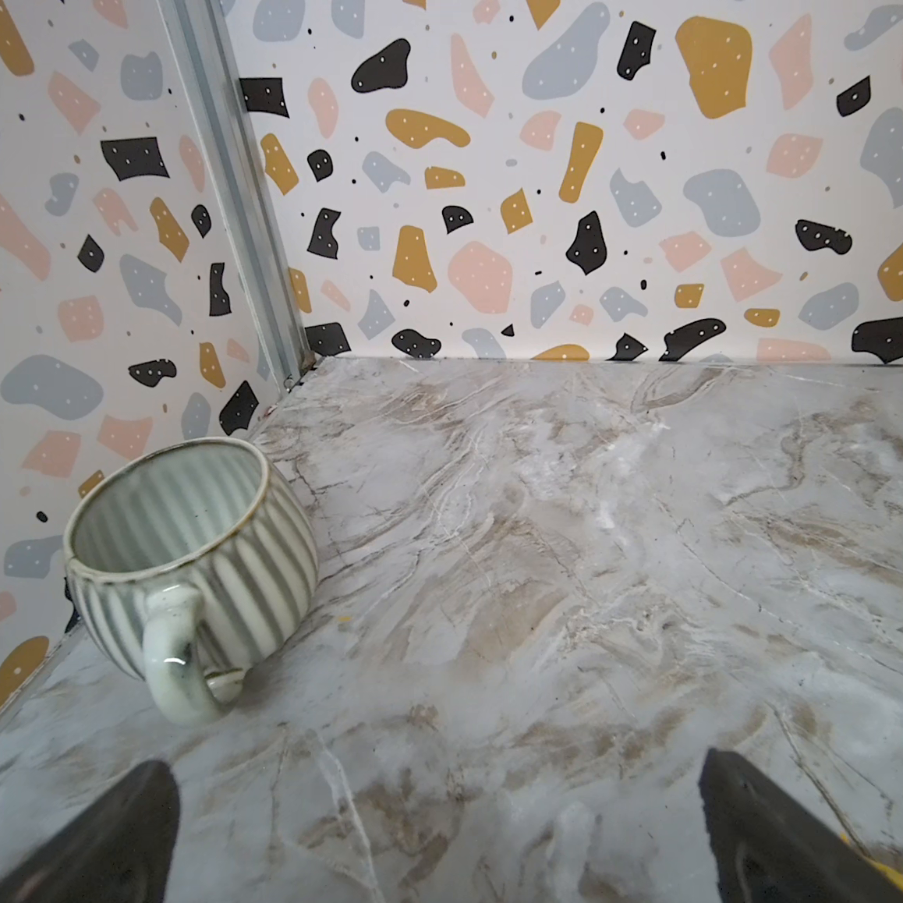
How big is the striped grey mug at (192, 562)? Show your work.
Physical size ≈ 11.0 cm
Edges: (108, 477), (278, 649)
Size in the image = √((278 - 108)² + (649 - 477)²) = 242 px
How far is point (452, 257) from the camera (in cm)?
46.2
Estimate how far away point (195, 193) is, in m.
0.422
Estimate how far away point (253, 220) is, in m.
0.457
